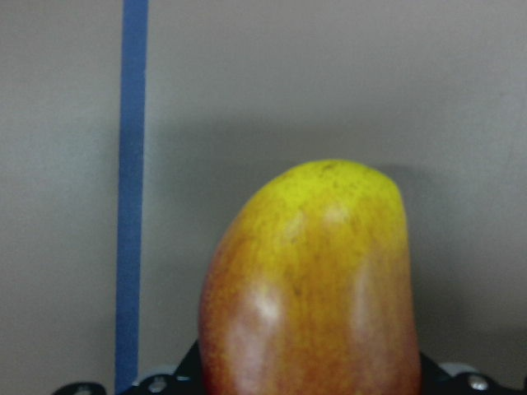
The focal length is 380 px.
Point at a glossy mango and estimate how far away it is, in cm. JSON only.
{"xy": [306, 310], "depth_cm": 8.6}
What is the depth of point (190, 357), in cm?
11.4
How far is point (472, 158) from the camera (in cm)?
13.1
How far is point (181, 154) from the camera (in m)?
0.145
